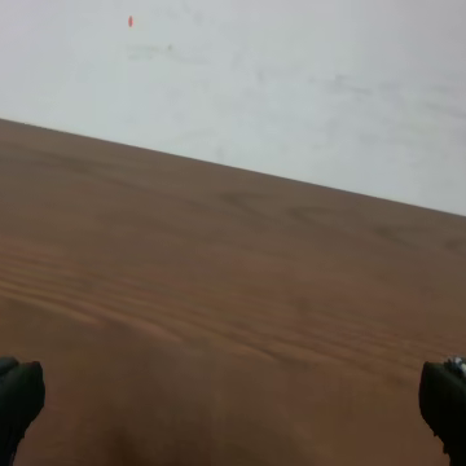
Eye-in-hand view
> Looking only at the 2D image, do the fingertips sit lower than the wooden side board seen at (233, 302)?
yes
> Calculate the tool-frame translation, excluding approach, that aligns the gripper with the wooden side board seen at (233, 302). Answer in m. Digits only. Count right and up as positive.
(-0.001, -0.153)
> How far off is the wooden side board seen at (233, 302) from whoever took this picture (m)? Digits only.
0.386
